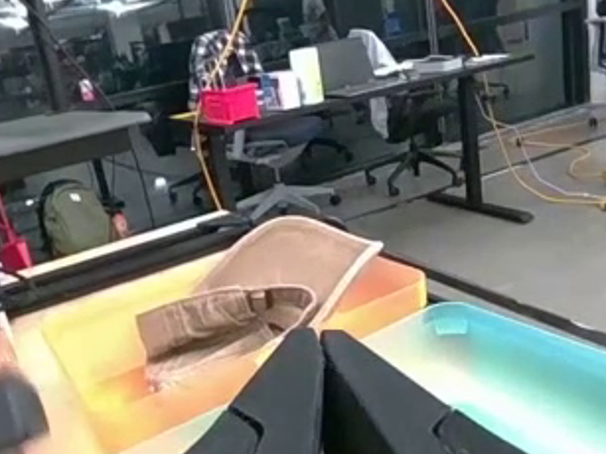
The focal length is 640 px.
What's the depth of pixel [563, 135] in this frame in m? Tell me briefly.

Maybe 5.02 meters.

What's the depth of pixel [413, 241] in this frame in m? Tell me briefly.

Maybe 3.49 meters.

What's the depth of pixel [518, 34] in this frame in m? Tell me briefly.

Maybe 5.48 meters.

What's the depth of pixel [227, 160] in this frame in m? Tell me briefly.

Maybe 3.19 meters.

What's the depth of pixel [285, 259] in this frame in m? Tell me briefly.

Maybe 0.55 meters.

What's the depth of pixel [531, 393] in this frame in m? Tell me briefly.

Maybe 0.39 meters.

